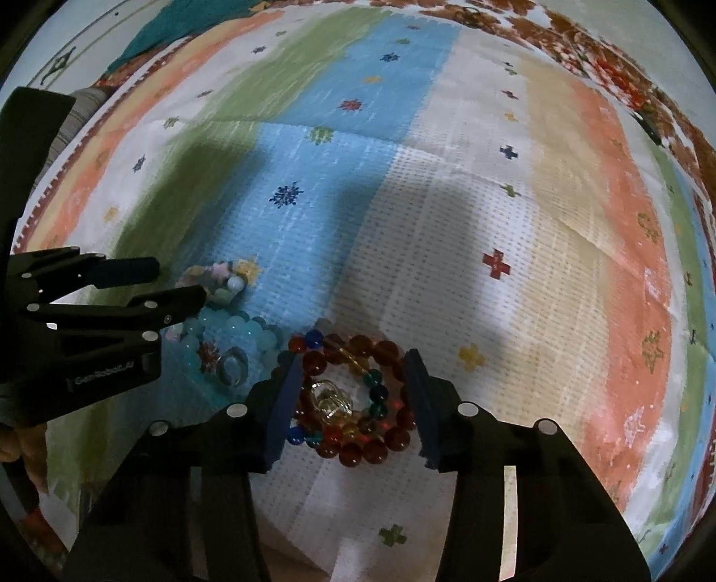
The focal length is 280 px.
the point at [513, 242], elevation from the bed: 0.0 centimetres
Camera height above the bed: 14.5 centimetres
